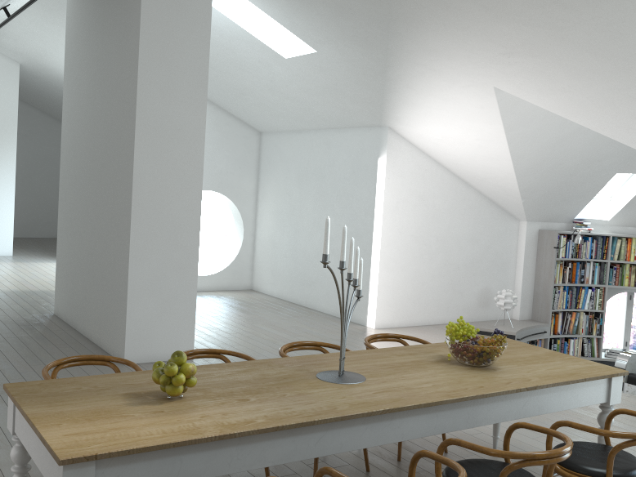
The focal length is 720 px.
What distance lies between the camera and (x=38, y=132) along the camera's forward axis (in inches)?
733

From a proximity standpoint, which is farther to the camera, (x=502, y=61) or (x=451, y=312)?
(x=451, y=312)

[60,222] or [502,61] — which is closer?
[502,61]

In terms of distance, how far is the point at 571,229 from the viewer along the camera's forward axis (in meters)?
11.0

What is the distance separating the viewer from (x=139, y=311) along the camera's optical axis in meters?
6.93

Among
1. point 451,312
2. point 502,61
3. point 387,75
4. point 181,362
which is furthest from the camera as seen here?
point 451,312

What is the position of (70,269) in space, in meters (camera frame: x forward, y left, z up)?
(8.50, 2.88, -0.36)

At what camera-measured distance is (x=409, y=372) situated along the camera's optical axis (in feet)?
13.3

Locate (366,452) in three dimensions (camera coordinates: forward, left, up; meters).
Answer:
(4.64, -0.31, -1.37)

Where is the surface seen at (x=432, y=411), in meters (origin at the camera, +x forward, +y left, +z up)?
(3.56, -0.56, -0.85)

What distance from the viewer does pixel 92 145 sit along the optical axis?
7846mm

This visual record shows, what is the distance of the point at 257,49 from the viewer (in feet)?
28.0

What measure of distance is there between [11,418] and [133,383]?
0.55 meters

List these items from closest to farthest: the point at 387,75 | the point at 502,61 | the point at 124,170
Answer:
the point at 502,61 → the point at 124,170 → the point at 387,75

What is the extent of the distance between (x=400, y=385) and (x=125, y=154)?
4225mm

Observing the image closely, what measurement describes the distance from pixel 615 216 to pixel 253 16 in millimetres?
6256

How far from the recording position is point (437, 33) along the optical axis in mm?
6406

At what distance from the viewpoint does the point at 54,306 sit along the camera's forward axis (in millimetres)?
9092

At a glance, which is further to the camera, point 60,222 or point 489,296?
point 489,296

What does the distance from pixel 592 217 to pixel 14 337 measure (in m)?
8.14

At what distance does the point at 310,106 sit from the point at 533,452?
284 inches

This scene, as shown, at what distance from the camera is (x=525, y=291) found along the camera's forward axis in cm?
1073

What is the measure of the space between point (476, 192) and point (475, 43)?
161 inches
